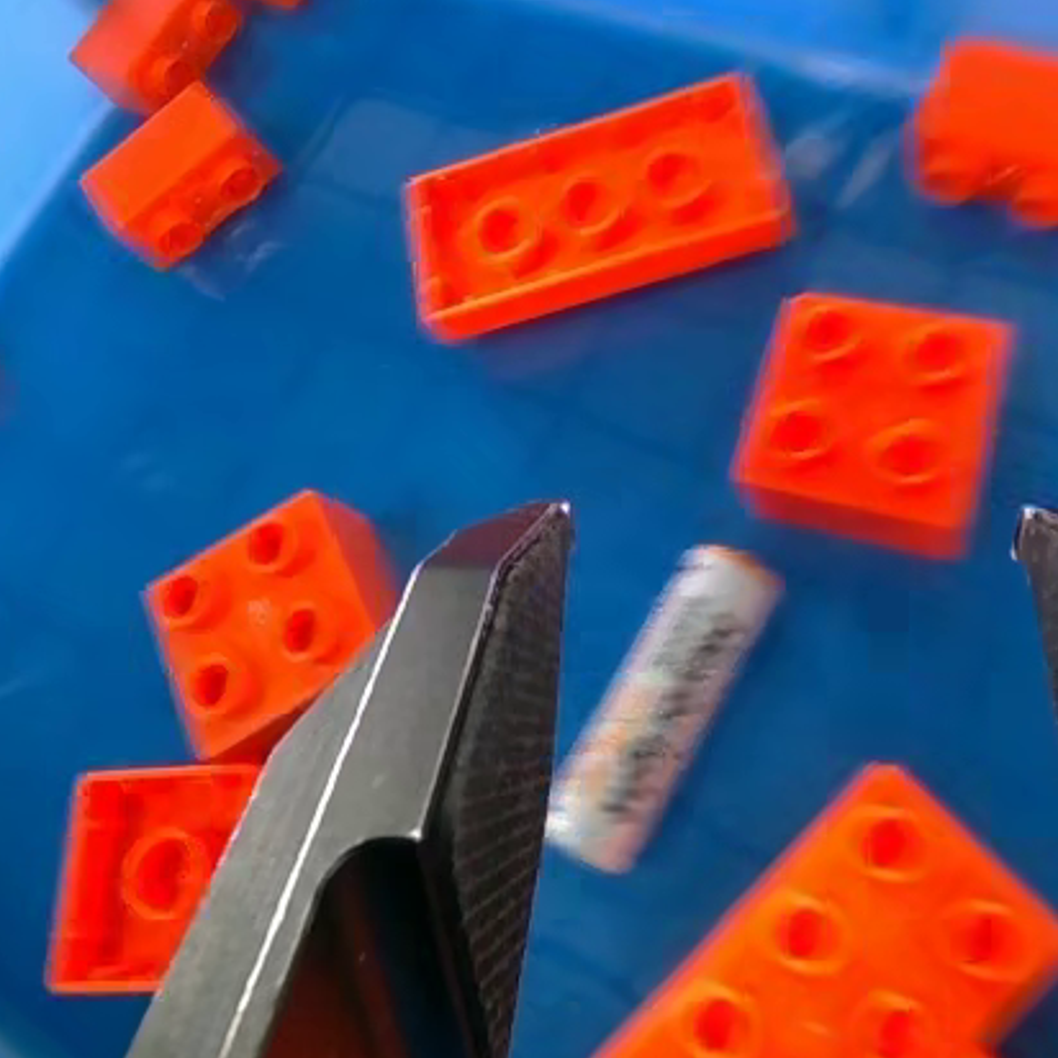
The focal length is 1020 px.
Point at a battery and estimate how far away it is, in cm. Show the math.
Location: (630, 756)
Edges: (576, 856), (742, 552)
Apparent size = √((742 − 576)² + (856 − 552)²) = 346 px
True size ≈ 4.8 cm
Distance from the camera = focal length × true size ÷ apparent size = 1020 × 4.8 ÷ 346 = 14.2 cm
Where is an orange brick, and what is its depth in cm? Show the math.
Location: (260, 620)
Edges: (176, 689), (383, 560)
Apparent size = √((383 − 176)² + (689 − 560)²) = 244 px
True size ≈ 3.5 cm
Distance from the camera = focal length × true size ÷ apparent size = 1020 × 3.5 ÷ 244 = 14.6 cm
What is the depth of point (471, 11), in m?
0.20
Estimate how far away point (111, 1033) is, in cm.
14.6
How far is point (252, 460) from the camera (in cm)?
17.6
